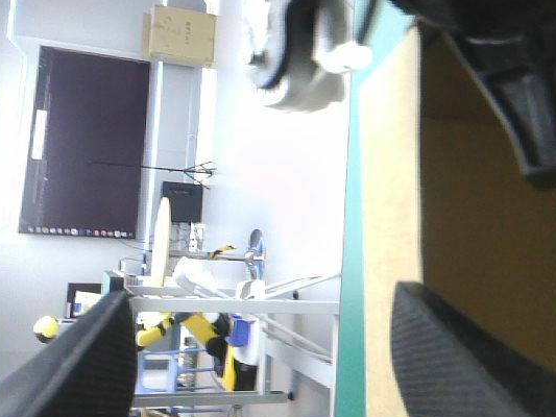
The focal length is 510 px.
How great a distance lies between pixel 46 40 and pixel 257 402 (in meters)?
3.56

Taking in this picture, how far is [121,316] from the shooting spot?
4.25 inches

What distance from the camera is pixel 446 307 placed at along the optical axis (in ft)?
0.34

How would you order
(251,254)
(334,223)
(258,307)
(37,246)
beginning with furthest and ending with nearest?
(37,246)
(251,254)
(334,223)
(258,307)

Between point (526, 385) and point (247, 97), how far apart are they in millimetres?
3822

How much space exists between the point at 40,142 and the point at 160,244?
196.5 cm

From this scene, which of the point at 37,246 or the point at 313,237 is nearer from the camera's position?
the point at 313,237

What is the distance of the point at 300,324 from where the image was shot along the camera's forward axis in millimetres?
2430

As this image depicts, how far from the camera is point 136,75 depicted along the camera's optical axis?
453.1cm

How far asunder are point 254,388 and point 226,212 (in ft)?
5.35

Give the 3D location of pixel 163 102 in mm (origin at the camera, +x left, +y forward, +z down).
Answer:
(1037, 4594, -959)

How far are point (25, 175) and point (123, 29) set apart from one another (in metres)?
1.56

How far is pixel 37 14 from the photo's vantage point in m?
4.33

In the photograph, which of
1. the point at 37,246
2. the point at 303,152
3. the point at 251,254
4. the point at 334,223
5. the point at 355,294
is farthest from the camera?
the point at 37,246

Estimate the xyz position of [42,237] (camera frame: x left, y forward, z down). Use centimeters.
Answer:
(192.0, 415.9, 23.4)

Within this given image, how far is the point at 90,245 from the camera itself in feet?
14.00

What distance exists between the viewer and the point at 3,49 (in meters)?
4.22

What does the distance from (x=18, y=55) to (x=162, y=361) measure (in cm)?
281.2

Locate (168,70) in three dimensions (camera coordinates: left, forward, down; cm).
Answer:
(100.0, 464.0, -126.6)

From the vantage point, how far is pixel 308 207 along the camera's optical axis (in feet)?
8.73

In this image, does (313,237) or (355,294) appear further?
(313,237)

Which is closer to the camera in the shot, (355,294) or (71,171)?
(355,294)

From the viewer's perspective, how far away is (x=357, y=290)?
26.19 inches
